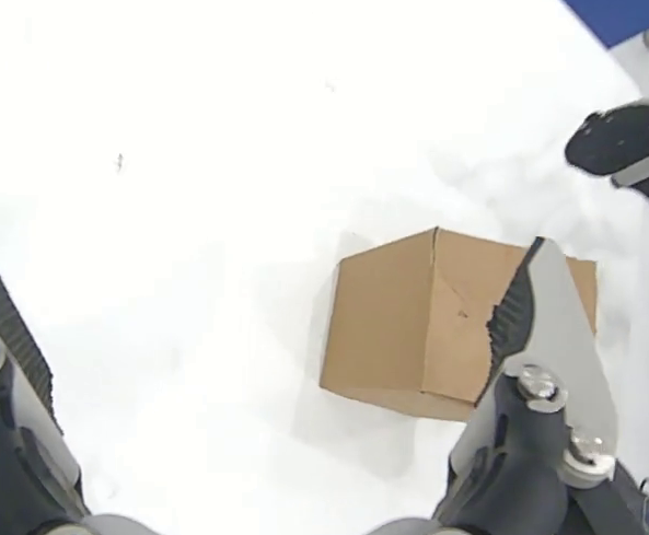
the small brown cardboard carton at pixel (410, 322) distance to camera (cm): 26.4
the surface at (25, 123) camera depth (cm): 23.6
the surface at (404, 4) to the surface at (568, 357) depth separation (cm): 31.2
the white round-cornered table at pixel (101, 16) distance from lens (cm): 26.6
